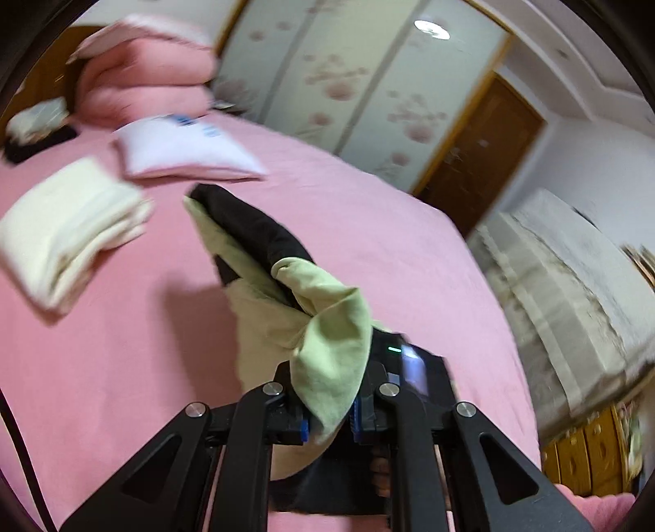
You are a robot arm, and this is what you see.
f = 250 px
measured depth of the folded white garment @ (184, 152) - 58.9 cm
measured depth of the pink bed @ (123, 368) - 25.4 cm
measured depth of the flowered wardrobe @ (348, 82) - 160.6 cm
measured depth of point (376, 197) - 112.4 cm
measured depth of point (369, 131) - 186.4 cm
